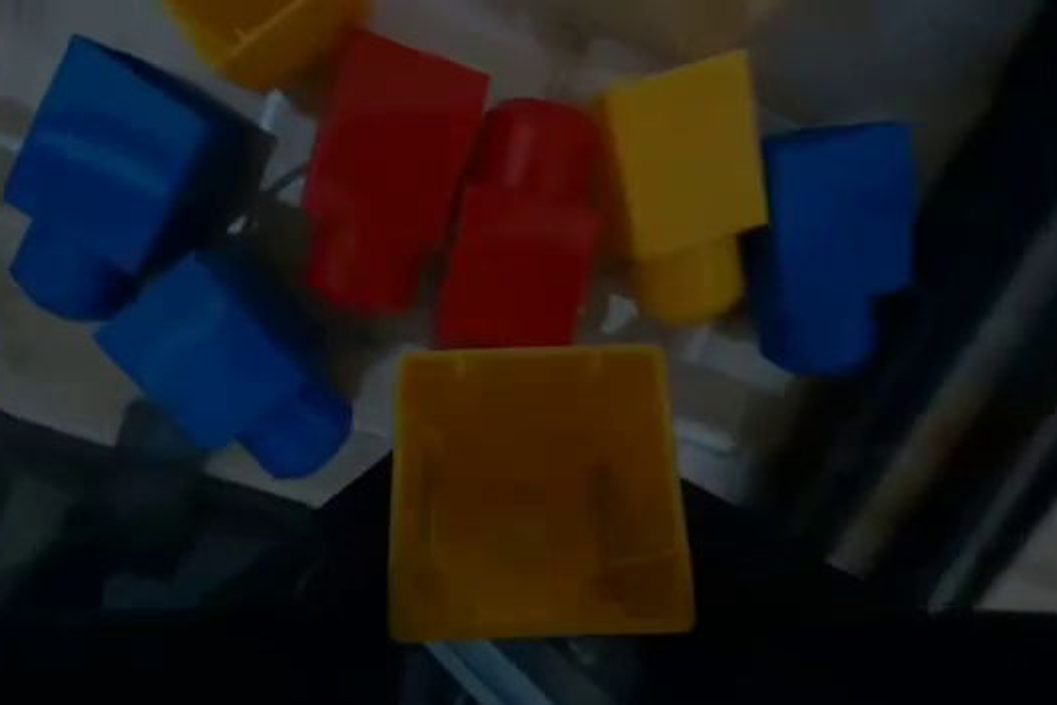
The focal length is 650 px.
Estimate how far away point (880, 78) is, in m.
0.17
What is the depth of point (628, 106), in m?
0.14
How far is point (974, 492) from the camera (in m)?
0.20
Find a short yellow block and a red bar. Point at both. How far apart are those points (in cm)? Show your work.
Short yellow block: at (677, 116), depth ≈ 13.8 cm
Red bar: at (407, 100), depth ≈ 13.5 cm
Offset in the image plane ≈ 5.8 cm
Depth offset = 13.8 - 13.5 = 0.3 cm
Distance = √(offset in the image plane² + depth offset²) = √(5.8² + 0.3²) = 5.8 cm
